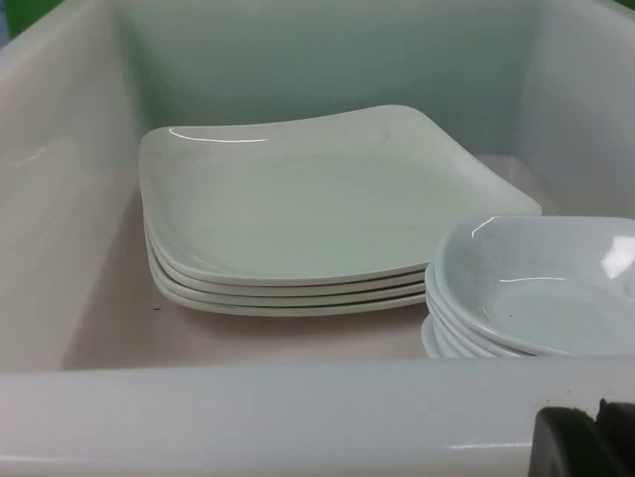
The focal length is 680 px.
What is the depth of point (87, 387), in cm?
13.6
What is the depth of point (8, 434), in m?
0.13
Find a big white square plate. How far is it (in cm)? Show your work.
Position in the image: (310, 201)
Endpoints: (147, 215), (503, 180)
Apparent span = sqrt((503 - 147)^2 + (215 - 180)^2) = 358 px
Real span: about 23.3 cm
Distance from the camera = focal length * real span / apparent span = 680 * 23.3 / 358 = 44.3 cm
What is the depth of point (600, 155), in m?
0.46
